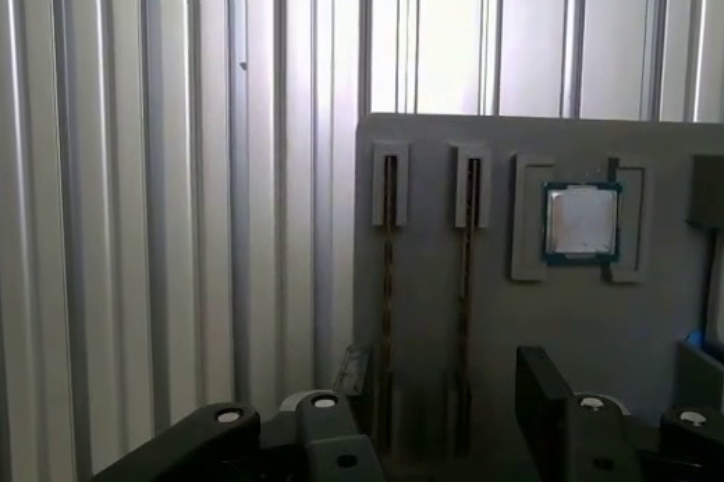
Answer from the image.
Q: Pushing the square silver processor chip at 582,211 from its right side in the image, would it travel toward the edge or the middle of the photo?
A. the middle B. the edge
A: A. the middle
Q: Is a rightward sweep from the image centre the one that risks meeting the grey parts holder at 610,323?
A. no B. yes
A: B. yes
